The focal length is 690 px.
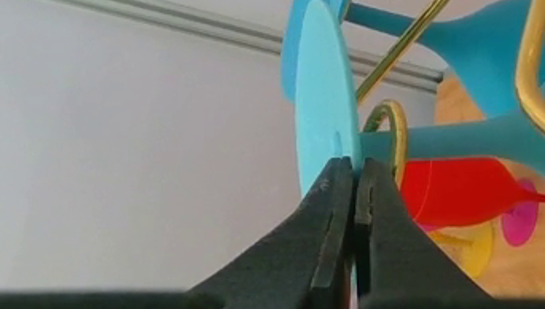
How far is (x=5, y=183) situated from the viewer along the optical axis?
943mm

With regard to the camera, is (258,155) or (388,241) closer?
(388,241)

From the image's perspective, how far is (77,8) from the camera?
100.2 cm

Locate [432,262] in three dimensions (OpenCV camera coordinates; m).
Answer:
(0.021, 0.014, 0.088)

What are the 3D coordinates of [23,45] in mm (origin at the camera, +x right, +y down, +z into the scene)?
(-330, -150, 979)

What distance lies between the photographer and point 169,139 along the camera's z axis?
3.268 feet

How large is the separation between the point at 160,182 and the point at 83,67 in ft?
0.624

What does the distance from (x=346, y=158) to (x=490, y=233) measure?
693 millimetres

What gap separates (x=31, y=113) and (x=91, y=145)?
8.7cm

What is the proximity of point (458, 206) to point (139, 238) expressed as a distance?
1.654 ft

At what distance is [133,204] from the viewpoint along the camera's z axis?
97.0 cm

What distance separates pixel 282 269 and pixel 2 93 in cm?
94.7

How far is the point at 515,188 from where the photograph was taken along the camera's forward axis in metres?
0.614

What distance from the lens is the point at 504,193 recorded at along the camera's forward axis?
60.3 cm

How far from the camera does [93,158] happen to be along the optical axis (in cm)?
97.1

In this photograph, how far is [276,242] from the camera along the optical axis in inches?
3.89

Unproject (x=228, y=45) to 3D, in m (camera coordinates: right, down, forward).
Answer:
(-0.062, -0.164, 1.038)

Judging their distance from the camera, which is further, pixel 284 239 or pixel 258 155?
pixel 258 155

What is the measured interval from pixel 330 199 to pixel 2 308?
8.1cm

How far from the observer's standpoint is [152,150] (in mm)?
988
